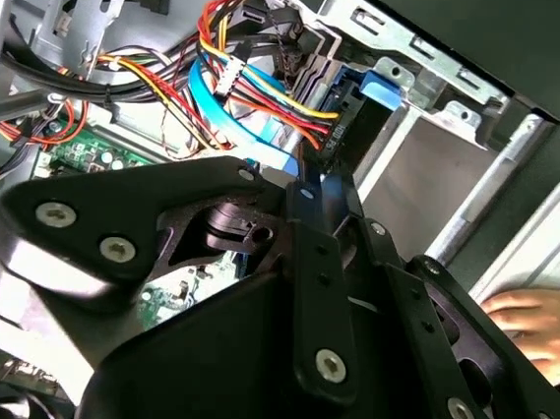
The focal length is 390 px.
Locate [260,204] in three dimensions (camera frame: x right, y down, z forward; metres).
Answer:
(-0.006, -0.002, 0.116)

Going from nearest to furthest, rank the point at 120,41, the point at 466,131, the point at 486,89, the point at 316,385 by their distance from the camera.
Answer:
the point at 316,385, the point at 486,89, the point at 466,131, the point at 120,41

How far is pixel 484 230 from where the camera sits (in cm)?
16.4

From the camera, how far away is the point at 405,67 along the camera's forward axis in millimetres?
153

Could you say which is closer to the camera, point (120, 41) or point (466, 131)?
point (466, 131)

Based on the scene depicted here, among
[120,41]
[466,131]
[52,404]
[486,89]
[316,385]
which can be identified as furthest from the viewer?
[52,404]

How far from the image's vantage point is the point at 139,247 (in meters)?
0.07

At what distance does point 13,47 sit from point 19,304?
0.572 feet

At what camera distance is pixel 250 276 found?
0.09 meters

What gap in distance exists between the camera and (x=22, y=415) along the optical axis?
0.32 metres

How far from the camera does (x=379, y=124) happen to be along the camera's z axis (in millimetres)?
165

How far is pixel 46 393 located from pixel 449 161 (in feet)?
1.22

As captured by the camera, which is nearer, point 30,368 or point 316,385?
point 316,385

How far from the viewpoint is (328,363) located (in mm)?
67

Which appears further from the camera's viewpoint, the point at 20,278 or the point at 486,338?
the point at 486,338

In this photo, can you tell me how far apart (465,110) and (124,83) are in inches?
8.64

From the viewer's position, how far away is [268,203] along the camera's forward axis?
11.8 cm

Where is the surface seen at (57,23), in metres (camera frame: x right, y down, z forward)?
(-0.130, -0.109, 0.229)

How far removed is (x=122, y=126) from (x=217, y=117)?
0.18 meters

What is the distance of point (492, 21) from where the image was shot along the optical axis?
13.2cm

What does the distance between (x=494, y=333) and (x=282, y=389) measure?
0.07 meters

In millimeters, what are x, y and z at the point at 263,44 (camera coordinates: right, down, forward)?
(-10, -97, 227)

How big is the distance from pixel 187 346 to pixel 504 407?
0.232 feet
